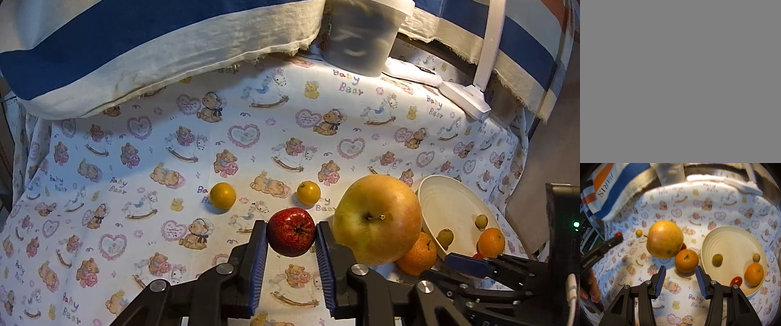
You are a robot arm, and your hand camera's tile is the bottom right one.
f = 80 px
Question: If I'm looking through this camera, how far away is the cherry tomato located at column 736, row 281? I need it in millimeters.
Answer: 109 millimeters

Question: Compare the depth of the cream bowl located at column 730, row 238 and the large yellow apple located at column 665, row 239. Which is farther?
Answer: The cream bowl

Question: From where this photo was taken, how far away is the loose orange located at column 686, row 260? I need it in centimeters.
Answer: 14.2 centimeters

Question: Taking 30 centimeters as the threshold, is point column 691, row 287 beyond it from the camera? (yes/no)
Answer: No

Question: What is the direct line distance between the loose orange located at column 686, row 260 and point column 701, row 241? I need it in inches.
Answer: 3.7 inches

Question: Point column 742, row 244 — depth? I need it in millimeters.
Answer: 166 millimeters

